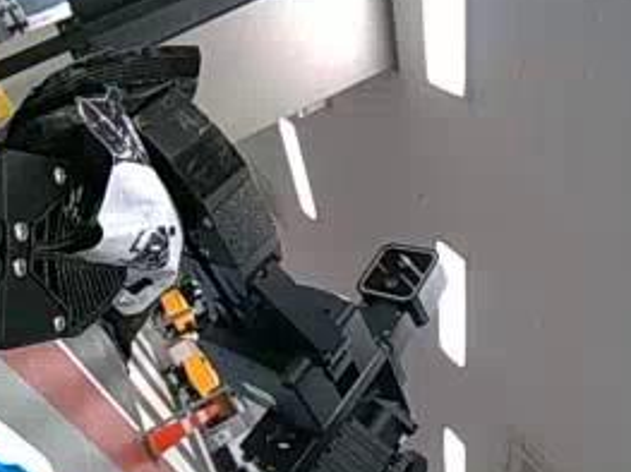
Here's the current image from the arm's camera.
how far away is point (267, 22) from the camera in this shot About 2.50 m.
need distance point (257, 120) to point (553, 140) About 1.41 m.
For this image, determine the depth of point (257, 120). About 2.74 m.
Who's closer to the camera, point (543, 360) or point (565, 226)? Point (565, 226).
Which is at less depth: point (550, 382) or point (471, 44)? Point (471, 44).
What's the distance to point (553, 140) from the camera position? About 2.24 m.
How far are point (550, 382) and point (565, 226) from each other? About 1.16 m.
